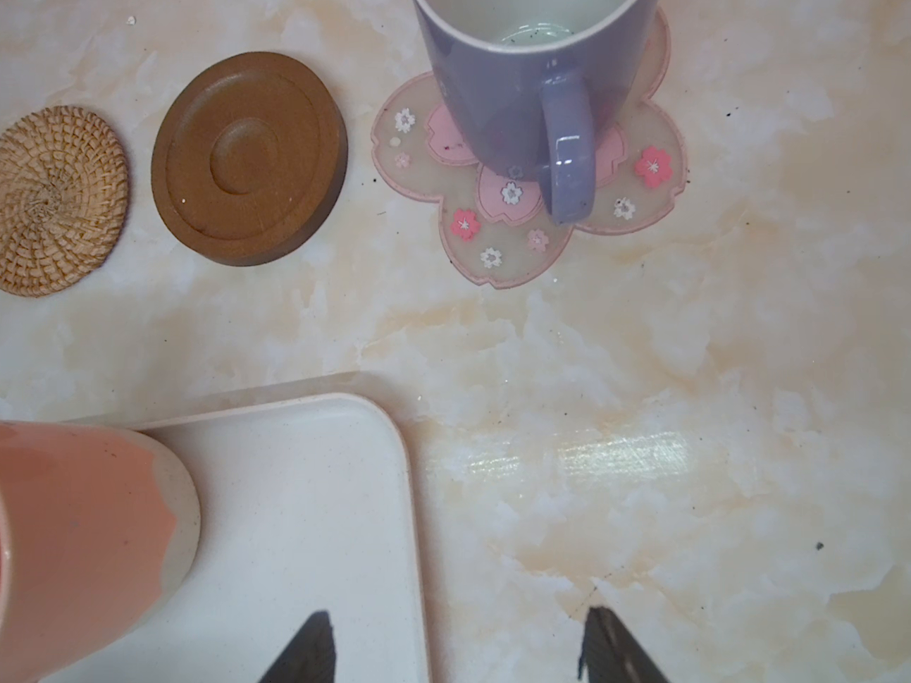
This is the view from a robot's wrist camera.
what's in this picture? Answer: a marbled tabletop seen from above with a purple mug on a pink flower-shaped coaster, two round brownish coasters, and an orange cup on a white tray.
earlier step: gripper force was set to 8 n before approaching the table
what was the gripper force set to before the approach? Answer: 8 n
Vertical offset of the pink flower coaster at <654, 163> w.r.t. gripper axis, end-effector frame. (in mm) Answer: Up by 71 mm
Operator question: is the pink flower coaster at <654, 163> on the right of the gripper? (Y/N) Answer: Y
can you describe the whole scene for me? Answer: it's a view down onto a shiny cream marbled surface, with dark gripper tips poking in at the bottom. a purple mug sits on a clear and pink flower-shaped coaster at the top, with a round brown coaster and a woven one to its left. at the lower left there's a white tray with an orange and white cup on it.
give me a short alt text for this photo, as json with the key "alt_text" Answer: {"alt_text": "overhead view of a marbled surface with a purple mug on a flower-shaped coaster, two round coasters, and an orange cup on a white tray"}
